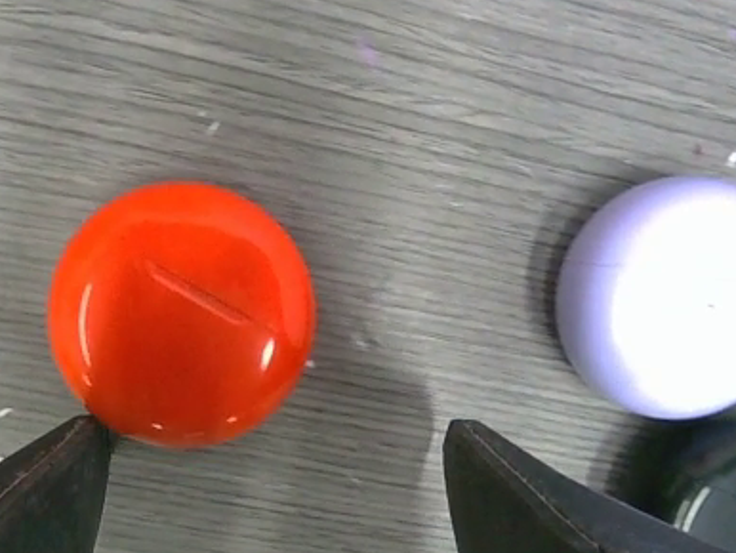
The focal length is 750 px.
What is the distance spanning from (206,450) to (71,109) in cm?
7.3

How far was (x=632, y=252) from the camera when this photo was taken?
0.150 meters

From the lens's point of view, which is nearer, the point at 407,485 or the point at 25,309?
the point at 25,309

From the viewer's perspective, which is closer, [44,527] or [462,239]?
[44,527]

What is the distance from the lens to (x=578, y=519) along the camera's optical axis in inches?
3.66

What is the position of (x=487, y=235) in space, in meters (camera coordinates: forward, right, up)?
(0.163, 0.025, 0.008)

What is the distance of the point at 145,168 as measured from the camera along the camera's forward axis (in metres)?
0.145

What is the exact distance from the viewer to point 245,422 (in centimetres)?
13.4

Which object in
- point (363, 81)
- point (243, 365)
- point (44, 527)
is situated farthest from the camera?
point (363, 81)

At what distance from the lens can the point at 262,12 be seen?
0.149 meters

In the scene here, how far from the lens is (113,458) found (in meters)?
0.147

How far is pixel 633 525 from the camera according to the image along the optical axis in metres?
0.092

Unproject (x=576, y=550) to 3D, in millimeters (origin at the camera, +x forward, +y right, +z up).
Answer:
(84, 23, -31)

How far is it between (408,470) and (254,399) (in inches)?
1.85

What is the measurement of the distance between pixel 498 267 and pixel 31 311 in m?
0.097

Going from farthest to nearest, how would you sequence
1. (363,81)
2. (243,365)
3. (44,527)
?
(363,81) > (243,365) > (44,527)

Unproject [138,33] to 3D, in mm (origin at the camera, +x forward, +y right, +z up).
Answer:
(143, -44, 46)

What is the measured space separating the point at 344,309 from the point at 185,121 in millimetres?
49

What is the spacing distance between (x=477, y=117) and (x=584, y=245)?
0.111 ft

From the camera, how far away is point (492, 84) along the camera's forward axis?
16.1 cm

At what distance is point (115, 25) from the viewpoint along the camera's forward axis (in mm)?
142

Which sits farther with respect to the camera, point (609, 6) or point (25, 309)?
point (609, 6)

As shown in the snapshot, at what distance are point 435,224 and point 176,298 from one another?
59mm
